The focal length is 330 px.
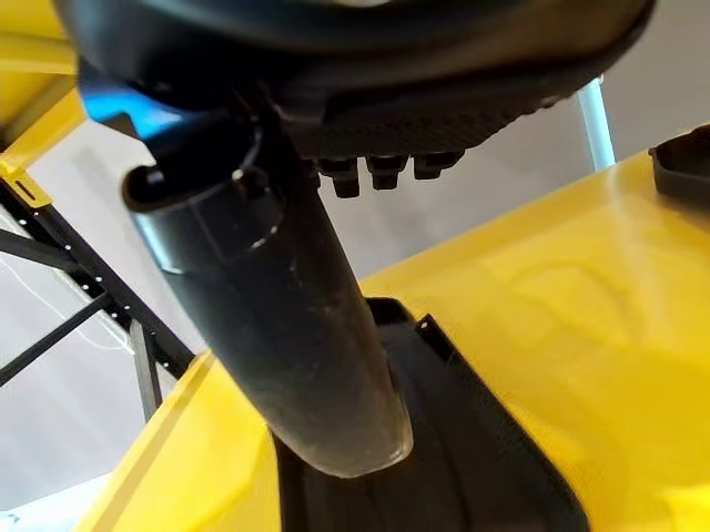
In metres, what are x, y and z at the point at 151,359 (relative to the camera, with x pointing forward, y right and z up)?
(0.545, -0.328, -0.136)

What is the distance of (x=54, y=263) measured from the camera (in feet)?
1.633

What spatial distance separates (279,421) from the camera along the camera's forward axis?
69 mm

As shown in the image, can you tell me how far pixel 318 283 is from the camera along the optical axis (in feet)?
0.198

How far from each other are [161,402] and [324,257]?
0.586 m

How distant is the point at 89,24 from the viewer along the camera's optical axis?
0.148 ft

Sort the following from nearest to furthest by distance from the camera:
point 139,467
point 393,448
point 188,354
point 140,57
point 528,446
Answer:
point 140,57, point 393,448, point 528,446, point 139,467, point 188,354

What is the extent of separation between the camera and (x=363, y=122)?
63mm

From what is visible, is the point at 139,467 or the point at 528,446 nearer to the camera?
the point at 528,446

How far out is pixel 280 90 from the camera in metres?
0.055

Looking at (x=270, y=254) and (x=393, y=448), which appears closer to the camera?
(x=270, y=254)

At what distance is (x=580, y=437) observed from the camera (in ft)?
0.568

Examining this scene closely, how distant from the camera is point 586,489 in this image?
0.503 feet

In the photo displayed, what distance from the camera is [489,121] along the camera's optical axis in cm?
6.5

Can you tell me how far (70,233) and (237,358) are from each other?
622mm

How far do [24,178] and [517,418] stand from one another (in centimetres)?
64.6

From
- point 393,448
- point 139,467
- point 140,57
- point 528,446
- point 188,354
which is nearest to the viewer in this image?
point 140,57

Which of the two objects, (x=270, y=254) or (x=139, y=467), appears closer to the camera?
(x=270, y=254)

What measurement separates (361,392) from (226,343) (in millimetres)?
28

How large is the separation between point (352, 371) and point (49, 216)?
637 millimetres

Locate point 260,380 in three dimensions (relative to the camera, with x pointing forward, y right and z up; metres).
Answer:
(0.064, -0.018, -0.020)

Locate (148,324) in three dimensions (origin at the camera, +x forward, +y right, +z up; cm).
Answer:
(56.7, -34.7, -8.1)
